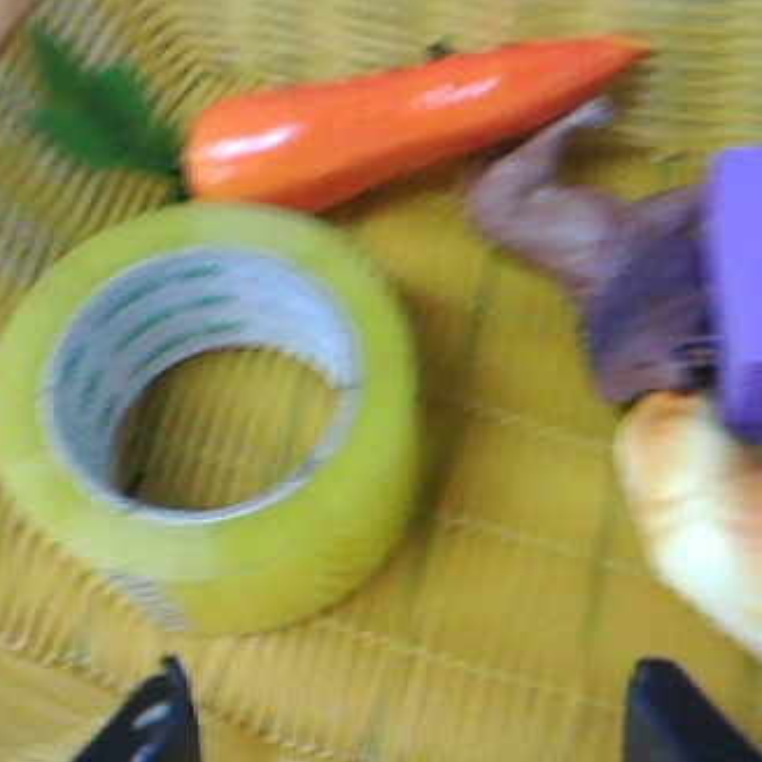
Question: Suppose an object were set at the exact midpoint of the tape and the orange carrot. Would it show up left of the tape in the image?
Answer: no

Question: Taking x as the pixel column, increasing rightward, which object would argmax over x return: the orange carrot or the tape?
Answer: the orange carrot

